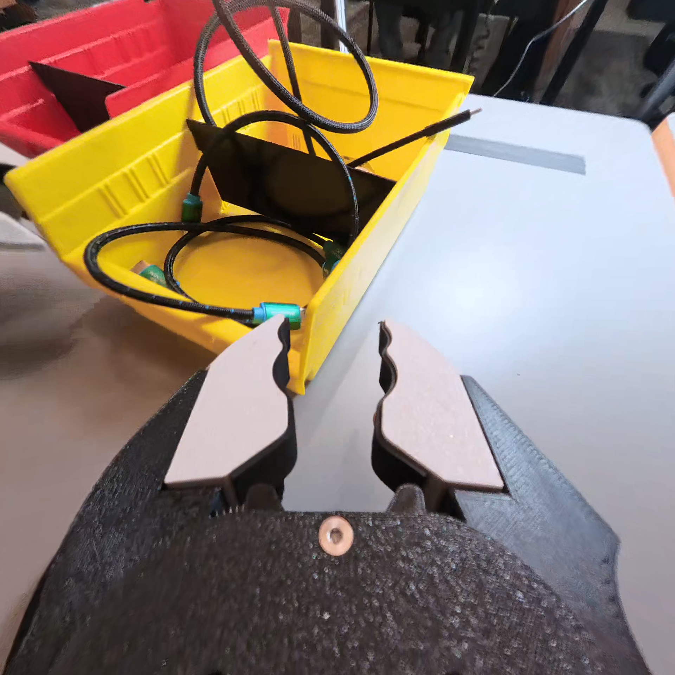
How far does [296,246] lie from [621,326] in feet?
0.95

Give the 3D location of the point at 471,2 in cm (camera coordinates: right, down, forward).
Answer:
(42.6, -106.8, 90.2)

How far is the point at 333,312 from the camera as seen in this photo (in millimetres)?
165

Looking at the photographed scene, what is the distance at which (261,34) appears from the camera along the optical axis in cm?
34.0

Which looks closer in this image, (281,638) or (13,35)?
(281,638)

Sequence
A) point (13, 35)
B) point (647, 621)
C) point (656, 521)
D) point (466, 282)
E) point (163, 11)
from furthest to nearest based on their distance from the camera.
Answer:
point (163, 11), point (13, 35), point (466, 282), point (656, 521), point (647, 621)

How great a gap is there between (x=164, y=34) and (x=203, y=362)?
1.688 ft

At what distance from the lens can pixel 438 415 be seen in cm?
7.8

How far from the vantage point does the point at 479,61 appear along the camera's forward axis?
199.2 cm

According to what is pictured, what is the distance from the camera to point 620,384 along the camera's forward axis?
0.695ft

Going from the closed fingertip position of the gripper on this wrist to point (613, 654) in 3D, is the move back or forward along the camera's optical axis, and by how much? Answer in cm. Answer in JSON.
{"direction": "back", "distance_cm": 10.3}

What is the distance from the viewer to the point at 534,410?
0.20 meters

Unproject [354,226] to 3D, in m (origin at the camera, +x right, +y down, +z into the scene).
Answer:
(0.013, -0.086, 0.218)

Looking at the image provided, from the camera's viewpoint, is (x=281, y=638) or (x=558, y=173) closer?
(x=281, y=638)

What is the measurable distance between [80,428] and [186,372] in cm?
7.4

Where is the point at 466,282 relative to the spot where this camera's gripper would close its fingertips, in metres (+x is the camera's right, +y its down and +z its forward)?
(0.121, -0.043, 0.118)

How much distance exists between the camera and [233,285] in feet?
0.84

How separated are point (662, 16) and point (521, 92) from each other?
0.69 m

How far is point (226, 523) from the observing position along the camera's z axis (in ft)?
0.17

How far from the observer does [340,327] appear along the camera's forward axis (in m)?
0.21

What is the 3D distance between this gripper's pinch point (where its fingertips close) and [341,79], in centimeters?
27.2

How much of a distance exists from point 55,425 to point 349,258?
9.06 inches

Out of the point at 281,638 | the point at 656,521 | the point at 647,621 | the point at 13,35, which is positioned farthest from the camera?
the point at 13,35

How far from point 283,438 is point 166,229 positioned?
0.784 ft

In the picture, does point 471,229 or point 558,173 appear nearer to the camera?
point 471,229

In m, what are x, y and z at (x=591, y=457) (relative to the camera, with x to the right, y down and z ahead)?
(0.167, 0.079, 0.186)

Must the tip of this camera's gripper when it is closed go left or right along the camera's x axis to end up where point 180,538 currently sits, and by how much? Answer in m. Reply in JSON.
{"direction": "left", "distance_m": 0.026}
